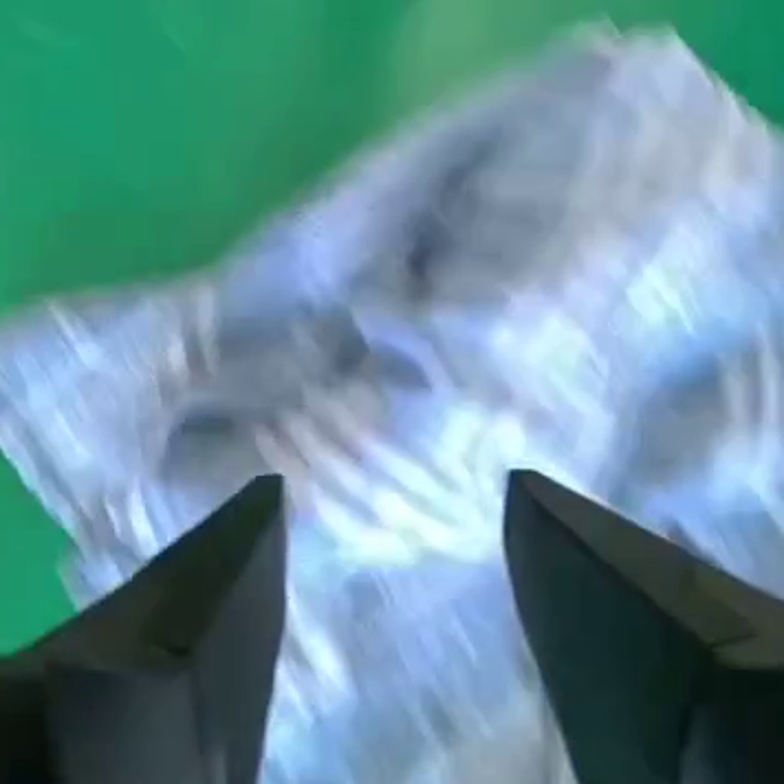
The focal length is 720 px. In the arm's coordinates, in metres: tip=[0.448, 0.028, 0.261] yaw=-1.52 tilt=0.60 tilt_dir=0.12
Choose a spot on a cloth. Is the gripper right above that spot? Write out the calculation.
Cloth: at (562, 296)
Going straight down, the gripper lands at: (370, 559)
Offset right in the picture ≈ 0.080 m
Offset up in the picture ≈ 0.106 m
Picture right, in the arm's axes = (cos(yaw), sin(yaw)) = (cos(-1.52), sin(-1.52)) = (0.051, -0.999)
Picture up, in the arm's axes = (-sin(yaw), cos(yaw)) = (0.999, 0.051)
Move = offset right * picture right + offset up * picture up = 0.080 * (0.051, -0.999) + 0.106 * (0.999, 0.051) = (0.110, -0.075) m
Target = tip + move = (0.448, 0.028) + (0.110, -0.075) = (0.558, -0.047) m
Length of the move = sqrt(0.110^2 + (-0.075)^2) = 0.133 m
Lined up (within 0.02 m)? 0.133 >= 0.02, so no
